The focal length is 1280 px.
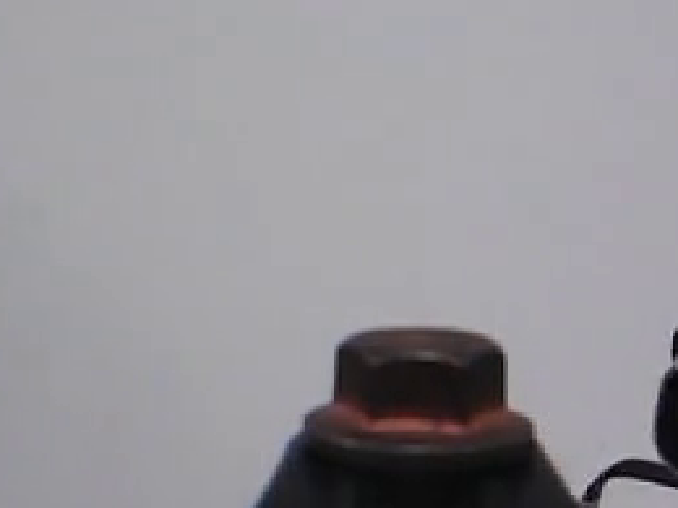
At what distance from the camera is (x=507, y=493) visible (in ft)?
0.335

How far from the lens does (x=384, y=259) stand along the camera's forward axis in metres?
0.577

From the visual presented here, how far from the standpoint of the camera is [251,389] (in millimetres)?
588

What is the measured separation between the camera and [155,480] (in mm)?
597

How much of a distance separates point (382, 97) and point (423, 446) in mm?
475

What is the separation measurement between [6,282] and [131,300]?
58 millimetres

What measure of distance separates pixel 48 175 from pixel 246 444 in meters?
0.151

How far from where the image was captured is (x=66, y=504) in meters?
0.602

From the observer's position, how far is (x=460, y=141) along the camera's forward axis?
1.863 feet

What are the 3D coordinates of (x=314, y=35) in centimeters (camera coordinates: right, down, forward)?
(-1.1, -9.8, 56.7)

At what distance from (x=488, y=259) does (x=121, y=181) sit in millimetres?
169

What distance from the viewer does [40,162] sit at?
58.4 cm

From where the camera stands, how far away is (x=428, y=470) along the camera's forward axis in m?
0.100

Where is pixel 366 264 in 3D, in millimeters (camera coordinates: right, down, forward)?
(12, 5, 578)

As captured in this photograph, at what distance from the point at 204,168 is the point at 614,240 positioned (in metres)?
0.186

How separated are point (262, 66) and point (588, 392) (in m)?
0.206

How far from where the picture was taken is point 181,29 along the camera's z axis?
57.2 cm

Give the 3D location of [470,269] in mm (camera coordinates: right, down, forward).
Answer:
(59, 7, 574)
